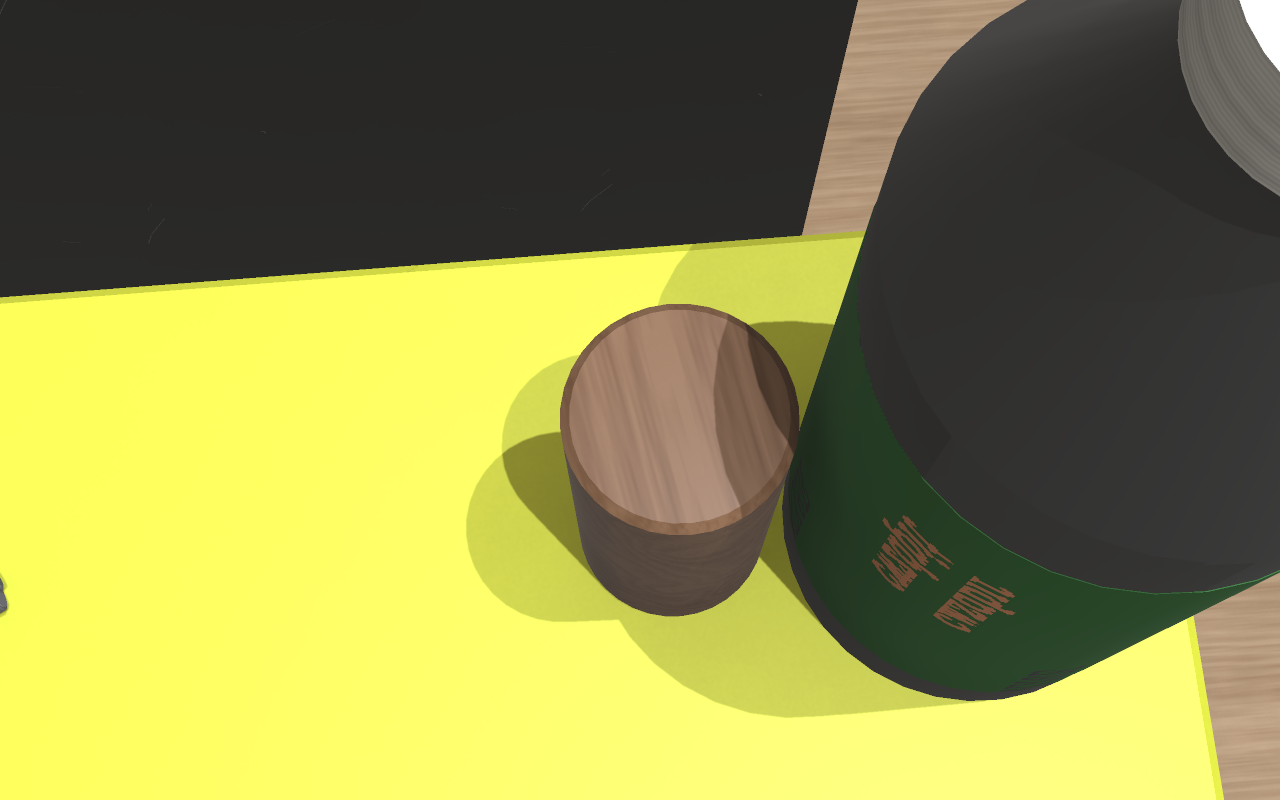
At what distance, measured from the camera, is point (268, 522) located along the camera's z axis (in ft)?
1.020

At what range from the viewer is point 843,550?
0.254 meters

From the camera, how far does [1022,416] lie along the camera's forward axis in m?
0.169

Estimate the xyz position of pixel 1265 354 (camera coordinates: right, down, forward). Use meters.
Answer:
(0.054, -0.004, 0.152)

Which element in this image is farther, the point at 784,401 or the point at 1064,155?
the point at 784,401

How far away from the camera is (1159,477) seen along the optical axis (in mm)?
165

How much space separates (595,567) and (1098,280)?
153 millimetres

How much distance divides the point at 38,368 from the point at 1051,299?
216 millimetres

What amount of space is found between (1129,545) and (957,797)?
0.136 metres

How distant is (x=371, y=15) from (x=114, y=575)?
1.303ft

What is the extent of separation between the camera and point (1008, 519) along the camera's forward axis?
0.602 feet

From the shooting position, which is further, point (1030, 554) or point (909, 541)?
point (909, 541)

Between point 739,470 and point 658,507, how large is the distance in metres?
0.012

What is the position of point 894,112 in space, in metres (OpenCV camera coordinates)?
(0.185, -0.209, 1.275)

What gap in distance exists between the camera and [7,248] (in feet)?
2.816

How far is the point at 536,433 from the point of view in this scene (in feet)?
1.034

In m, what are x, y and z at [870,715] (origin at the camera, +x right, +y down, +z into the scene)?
(0.040, 0.054, 0.301)

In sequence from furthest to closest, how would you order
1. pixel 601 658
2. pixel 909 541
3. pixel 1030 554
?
pixel 601 658
pixel 909 541
pixel 1030 554

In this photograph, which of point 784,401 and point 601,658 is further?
point 601,658

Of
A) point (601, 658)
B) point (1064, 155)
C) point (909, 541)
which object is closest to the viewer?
point (1064, 155)

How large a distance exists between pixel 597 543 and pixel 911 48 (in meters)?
1.078

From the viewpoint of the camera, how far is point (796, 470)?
0.280 metres

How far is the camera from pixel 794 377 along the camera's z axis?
31.8 centimetres
